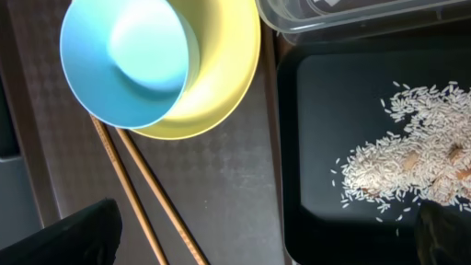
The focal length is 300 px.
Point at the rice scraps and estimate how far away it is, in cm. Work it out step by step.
Position in the image: (442, 151)
Opposite edges: (450, 82), (452, 204)
Size in pixels = sqrt((452 - 450)^2 + (204 - 82)^2) = 122 px
True size ≈ 10.3 cm
Distance from the camera = focal length * true size / size in pixels = 300 * 10.3 / 122 = 25.3 cm
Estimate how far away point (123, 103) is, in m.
0.277
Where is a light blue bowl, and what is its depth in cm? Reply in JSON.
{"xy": [123, 49], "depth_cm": 28.9}
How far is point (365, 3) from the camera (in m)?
0.222
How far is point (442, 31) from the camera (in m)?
0.224
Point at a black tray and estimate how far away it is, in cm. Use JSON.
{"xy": [341, 90], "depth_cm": 25.2}
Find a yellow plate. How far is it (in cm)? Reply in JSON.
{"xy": [221, 72], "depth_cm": 27.3}
